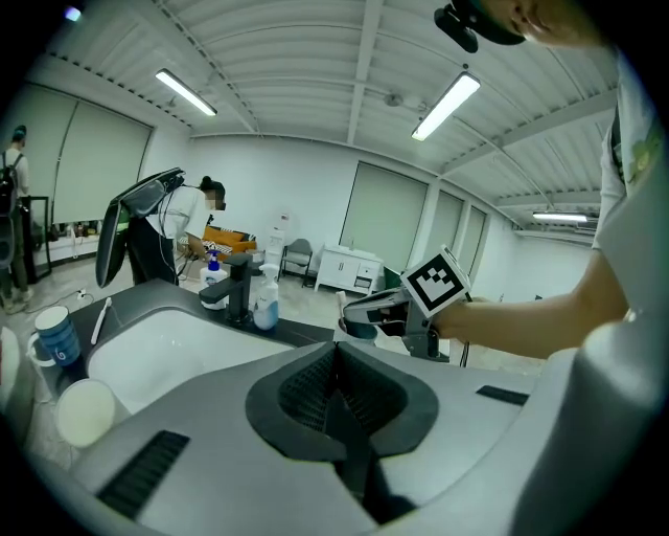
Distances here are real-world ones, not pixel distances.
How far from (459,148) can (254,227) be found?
13.343 ft

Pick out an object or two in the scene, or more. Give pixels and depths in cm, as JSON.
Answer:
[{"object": "cup", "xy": [360, 331], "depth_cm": 28.3}]

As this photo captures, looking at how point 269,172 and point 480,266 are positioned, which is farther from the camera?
point 480,266

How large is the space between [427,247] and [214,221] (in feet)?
15.606

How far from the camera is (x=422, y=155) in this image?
8.187 feet

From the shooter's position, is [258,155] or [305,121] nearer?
[305,121]

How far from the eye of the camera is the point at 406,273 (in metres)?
0.190

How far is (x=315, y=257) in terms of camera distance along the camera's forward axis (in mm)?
3147

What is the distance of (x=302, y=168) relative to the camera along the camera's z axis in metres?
2.802

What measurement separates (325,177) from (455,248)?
3.329m

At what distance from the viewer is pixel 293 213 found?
2974 millimetres

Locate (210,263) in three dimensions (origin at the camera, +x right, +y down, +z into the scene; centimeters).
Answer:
(-33.9, -0.9, 37.4)

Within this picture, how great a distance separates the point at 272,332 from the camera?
383 millimetres

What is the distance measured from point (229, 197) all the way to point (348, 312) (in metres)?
3.746

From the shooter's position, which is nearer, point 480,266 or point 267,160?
point 267,160

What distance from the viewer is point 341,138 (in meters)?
2.512

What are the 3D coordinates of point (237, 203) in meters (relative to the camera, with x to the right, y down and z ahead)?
(-1.993, -1.314, 2.890)

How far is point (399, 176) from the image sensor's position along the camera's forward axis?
293.6cm
